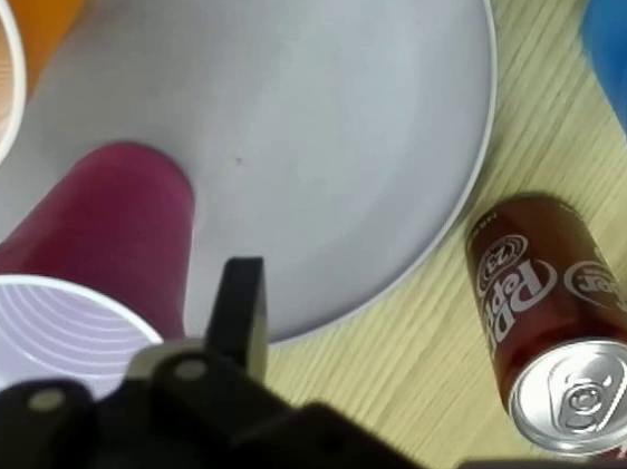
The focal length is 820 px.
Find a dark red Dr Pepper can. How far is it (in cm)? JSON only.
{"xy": [579, 382], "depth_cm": 28.5}
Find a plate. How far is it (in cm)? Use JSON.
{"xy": [277, 54], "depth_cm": 33.6}
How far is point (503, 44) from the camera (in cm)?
33.6
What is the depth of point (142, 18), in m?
0.329
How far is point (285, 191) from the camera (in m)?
0.365
